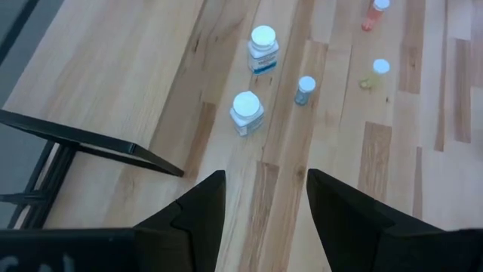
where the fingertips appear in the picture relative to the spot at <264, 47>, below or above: Below.
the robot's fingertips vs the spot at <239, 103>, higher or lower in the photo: Lower.
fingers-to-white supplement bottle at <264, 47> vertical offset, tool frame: 5.9 centimeters up.
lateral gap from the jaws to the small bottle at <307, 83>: 9.1 centimeters right.
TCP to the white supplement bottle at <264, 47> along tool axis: 32.8 centimeters.
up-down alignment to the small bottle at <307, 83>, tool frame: 0.5 centimeters up.
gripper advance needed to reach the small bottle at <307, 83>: 30.3 centimeters.
